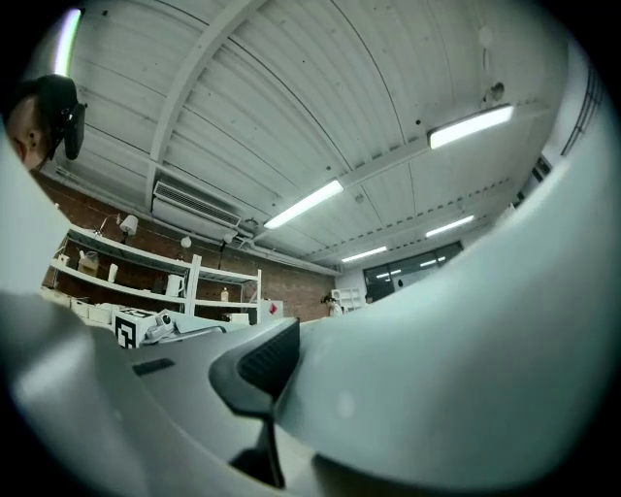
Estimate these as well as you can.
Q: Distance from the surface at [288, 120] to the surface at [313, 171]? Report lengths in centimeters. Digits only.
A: 69.0
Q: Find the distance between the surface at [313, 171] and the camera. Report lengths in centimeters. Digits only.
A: 173.1
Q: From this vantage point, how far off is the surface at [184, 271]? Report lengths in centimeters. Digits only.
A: 170.1
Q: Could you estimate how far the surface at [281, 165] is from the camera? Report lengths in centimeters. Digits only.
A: 161.1
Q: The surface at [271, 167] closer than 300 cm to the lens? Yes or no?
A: Yes
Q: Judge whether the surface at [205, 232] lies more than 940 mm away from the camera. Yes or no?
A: Yes
